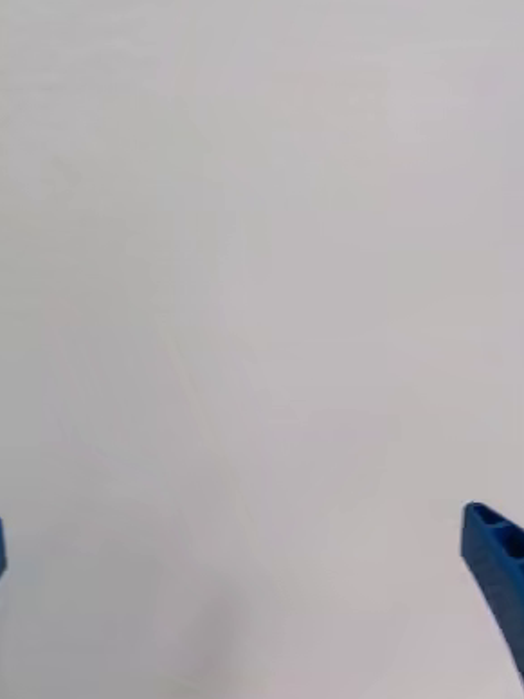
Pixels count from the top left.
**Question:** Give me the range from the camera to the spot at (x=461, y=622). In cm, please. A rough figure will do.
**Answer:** 37

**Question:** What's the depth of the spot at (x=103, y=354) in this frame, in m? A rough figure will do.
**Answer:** 0.17

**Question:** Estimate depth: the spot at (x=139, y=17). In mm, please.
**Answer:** 148

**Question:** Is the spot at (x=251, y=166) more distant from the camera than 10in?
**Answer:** no

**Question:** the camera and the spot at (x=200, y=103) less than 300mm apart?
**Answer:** yes

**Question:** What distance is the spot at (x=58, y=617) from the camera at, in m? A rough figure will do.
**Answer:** 0.19

